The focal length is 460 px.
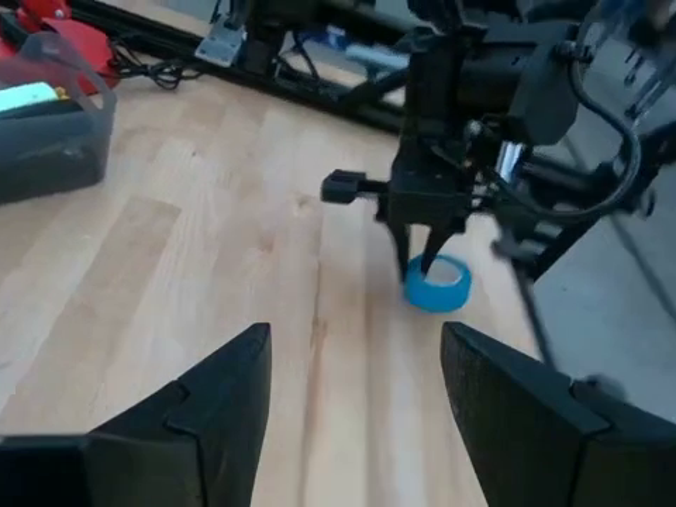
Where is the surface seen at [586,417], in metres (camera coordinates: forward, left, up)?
(0.064, -0.034, -0.022)

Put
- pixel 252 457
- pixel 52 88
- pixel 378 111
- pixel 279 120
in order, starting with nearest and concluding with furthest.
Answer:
pixel 252 457
pixel 52 88
pixel 279 120
pixel 378 111

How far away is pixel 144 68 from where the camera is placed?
0.538 meters

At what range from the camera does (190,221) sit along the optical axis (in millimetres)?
420

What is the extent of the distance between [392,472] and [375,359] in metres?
0.091

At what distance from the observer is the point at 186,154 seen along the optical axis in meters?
0.487

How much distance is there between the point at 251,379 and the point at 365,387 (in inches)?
11.49

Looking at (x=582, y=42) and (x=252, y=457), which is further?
(x=582, y=42)

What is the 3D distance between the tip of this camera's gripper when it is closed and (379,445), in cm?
25.1

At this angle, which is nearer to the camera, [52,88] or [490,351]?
[490,351]

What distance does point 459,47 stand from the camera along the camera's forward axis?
333 mm

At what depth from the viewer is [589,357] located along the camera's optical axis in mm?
1827

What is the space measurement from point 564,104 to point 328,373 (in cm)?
25.3

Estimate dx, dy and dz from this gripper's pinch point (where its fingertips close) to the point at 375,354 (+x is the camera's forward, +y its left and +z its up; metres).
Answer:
(0.277, -0.027, -0.065)

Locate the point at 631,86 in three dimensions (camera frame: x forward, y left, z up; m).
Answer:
(4.070, -2.531, 1.443)

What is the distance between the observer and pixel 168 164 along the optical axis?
0.466 m

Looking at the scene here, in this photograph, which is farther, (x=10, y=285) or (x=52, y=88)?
(x=52, y=88)

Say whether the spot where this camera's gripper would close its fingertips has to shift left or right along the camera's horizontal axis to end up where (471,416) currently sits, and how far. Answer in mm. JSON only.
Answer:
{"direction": "right", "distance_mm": 22}

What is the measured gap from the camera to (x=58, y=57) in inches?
16.55

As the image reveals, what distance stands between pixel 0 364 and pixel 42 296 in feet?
0.189

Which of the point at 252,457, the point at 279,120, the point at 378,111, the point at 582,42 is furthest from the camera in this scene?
the point at 378,111

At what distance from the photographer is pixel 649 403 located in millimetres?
1757

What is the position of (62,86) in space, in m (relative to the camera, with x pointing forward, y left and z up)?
(0.418, 0.263, 0.159)

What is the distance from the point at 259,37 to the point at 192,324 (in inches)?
17.43

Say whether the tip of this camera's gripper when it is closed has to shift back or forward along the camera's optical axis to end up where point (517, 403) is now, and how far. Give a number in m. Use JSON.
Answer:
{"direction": "back", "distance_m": 0.035}

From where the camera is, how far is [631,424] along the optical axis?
6.2 centimetres

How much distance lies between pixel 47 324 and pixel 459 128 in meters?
0.335
